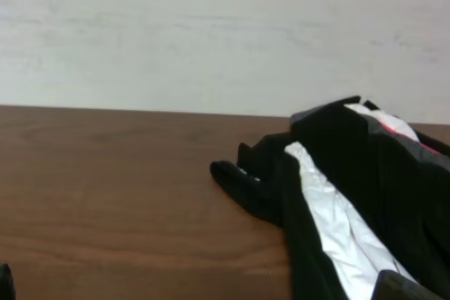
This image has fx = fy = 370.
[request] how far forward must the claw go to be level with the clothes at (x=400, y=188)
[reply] About 266 mm along the axis.
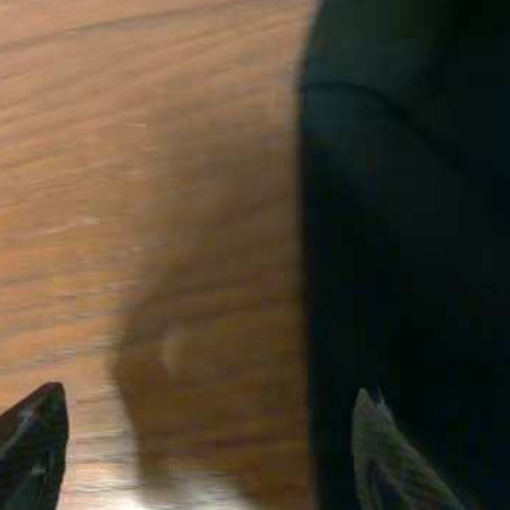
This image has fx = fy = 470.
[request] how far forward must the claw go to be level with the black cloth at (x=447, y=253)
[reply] About 20 mm along the axis.
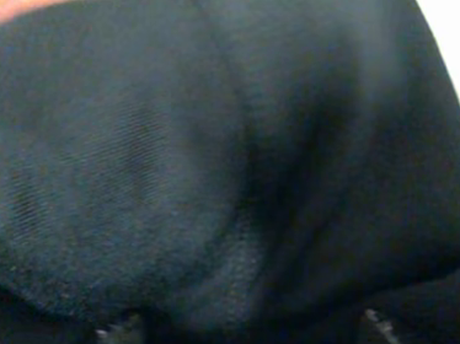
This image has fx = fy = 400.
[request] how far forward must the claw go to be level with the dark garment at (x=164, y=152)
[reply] About 11 mm along the axis.
